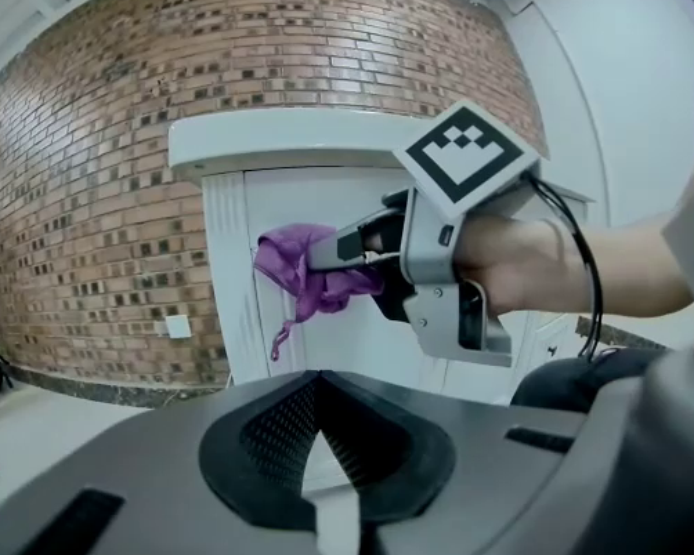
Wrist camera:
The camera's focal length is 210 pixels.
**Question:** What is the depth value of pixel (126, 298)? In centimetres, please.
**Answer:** about 52.3 cm

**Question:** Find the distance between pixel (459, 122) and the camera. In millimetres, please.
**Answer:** about 102 mm

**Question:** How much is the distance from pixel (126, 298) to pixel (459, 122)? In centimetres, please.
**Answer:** about 99.5 cm

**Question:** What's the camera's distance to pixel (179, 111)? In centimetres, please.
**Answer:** about 45.3 cm

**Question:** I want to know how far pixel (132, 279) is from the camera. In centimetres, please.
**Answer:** about 52.1 cm

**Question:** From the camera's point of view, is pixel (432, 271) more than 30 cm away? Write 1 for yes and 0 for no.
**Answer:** 0

